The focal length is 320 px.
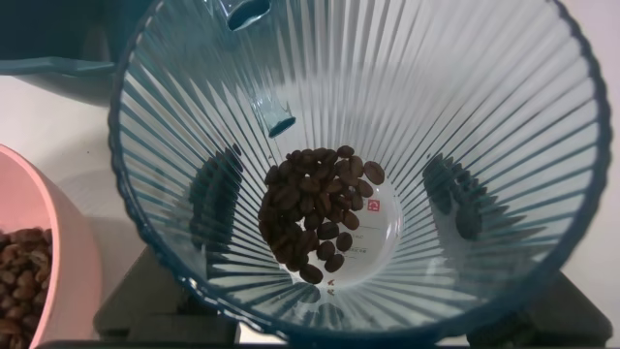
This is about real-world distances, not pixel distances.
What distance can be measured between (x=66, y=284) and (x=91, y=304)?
2.7 centimetres

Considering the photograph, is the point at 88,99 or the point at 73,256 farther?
the point at 88,99

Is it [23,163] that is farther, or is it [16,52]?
[16,52]

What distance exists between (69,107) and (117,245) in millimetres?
119

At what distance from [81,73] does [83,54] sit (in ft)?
0.28

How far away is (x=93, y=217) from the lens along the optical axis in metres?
0.20

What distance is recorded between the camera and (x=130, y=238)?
193 millimetres

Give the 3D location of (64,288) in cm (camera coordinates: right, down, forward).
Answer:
(-9.5, 4.3, 12.1)

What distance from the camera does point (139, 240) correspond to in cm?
19.2

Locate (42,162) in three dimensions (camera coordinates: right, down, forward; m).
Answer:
(-0.184, -0.011, 0.216)

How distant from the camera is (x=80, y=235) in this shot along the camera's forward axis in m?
0.14

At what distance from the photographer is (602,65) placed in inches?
9.56

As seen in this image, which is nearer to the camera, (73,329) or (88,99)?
(73,329)

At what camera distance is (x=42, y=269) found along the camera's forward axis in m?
0.17

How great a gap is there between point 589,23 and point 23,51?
0.41 meters

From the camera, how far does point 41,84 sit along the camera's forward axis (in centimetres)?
17.4

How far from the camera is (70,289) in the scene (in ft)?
0.41
